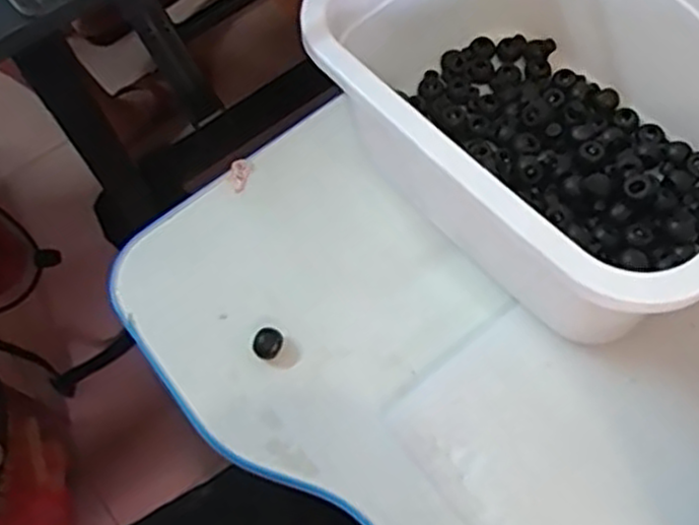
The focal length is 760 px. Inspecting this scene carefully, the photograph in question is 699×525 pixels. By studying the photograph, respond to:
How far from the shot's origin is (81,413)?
3.642 ft

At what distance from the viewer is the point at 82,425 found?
1.098 meters

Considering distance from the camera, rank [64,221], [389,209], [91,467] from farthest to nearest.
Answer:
[64,221] → [91,467] → [389,209]

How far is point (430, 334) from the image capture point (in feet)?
1.454

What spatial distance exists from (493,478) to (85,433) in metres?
0.828

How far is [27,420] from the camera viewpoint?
976 mm

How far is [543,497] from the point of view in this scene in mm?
396

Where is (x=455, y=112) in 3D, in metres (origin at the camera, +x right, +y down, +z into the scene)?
(0.067, -0.095, 0.472)

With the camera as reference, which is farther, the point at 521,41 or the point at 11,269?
the point at 11,269

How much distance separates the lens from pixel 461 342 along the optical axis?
1.438 feet

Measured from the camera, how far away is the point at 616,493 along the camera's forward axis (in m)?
0.389

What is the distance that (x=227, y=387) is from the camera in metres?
0.437

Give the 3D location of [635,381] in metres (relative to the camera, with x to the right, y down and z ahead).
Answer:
(0.156, 0.064, 0.411)

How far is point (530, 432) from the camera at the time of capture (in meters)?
0.409

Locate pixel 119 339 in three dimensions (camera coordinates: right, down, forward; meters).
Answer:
(-0.341, 0.112, 1.148)

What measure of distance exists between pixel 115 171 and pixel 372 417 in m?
0.444

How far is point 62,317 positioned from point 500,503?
927 millimetres

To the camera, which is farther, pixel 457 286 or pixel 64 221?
pixel 64 221

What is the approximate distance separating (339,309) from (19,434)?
645 mm

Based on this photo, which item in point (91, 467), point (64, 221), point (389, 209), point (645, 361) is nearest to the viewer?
point (645, 361)

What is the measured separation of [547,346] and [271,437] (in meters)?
0.162

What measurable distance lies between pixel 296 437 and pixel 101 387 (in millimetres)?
773
